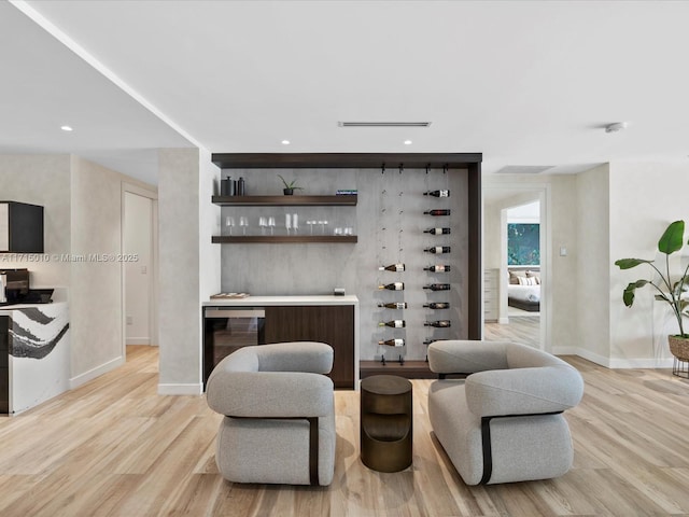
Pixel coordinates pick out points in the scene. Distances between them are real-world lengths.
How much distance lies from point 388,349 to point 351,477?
2224mm

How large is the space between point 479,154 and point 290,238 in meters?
2.24

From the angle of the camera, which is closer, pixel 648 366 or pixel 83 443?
pixel 83 443

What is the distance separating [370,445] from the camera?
7.75 ft

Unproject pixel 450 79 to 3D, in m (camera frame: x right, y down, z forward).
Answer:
(0.66, -1.12, 2.35)

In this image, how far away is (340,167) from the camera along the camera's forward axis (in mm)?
4305

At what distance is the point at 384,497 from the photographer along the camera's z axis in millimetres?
2076

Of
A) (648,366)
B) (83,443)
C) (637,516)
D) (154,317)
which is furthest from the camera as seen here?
(154,317)

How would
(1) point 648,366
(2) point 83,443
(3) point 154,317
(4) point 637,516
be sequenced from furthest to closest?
(3) point 154,317 → (1) point 648,366 → (2) point 83,443 → (4) point 637,516

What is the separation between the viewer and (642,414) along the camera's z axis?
3193 mm

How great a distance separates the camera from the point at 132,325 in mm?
5762

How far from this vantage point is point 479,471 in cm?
205

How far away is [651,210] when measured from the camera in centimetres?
448

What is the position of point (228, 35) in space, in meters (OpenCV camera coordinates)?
(-0.58, -1.12, 1.89)

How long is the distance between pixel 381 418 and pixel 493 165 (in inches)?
135

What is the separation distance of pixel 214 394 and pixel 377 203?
2.98 meters

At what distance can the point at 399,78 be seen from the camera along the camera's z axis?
2338 millimetres

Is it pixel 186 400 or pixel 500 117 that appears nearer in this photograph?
pixel 500 117

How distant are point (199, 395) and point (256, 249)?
5.38ft

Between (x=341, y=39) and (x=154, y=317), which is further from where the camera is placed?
(x=154, y=317)

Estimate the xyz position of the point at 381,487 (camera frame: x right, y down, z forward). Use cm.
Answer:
(21, 132, 217)

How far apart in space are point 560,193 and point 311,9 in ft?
15.0

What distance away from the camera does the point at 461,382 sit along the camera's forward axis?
274 centimetres
